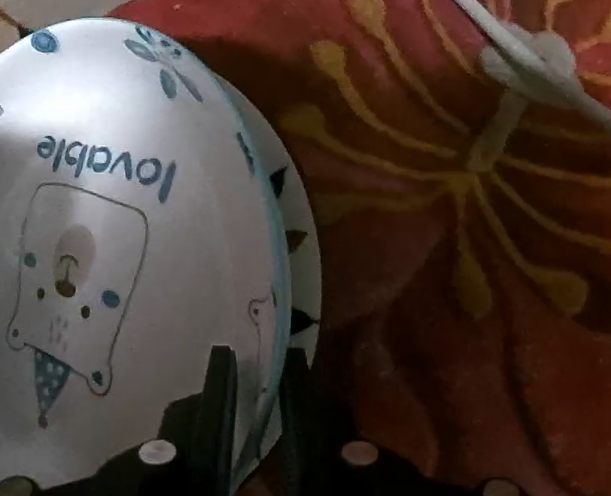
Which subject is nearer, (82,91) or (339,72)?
(82,91)

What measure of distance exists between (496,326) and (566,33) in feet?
0.441

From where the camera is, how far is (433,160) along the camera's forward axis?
172 millimetres

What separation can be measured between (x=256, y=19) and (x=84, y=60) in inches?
3.25

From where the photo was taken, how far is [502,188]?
0.167 metres

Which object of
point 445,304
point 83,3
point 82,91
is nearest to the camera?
point 82,91

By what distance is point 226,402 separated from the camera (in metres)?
0.098

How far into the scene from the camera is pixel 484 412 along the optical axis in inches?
6.38

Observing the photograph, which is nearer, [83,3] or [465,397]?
[465,397]

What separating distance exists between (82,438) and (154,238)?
0.080 metres

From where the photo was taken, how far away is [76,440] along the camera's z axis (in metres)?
0.144

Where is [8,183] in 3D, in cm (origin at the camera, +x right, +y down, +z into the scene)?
(-12.2, -2.7, 16.1)

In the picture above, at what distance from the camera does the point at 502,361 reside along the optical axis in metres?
0.162

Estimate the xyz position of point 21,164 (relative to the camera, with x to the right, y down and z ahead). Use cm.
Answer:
(-11.5, -3.5, 16.1)

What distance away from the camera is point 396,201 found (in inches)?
6.81

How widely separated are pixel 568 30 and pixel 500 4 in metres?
0.034

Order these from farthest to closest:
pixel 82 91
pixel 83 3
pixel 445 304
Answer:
1. pixel 83 3
2. pixel 445 304
3. pixel 82 91

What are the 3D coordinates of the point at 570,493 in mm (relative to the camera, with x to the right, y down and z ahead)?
(115, 101, 152)

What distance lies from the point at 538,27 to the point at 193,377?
0.654ft

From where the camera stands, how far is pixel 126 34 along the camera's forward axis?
0.417ft

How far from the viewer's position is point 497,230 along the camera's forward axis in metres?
0.166

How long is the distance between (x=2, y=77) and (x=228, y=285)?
0.400ft
